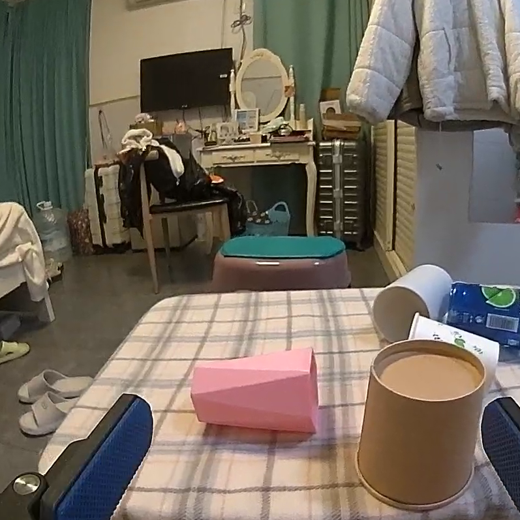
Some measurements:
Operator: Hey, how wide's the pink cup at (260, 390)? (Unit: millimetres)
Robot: around 58 mm
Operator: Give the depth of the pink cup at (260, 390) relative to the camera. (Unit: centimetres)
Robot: around 29.2 cm
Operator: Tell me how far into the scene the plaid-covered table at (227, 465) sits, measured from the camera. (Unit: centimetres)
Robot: around 27.6 cm
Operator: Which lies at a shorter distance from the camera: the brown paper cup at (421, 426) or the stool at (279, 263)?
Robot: the brown paper cup
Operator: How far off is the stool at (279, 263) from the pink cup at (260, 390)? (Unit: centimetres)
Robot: around 63.0 cm
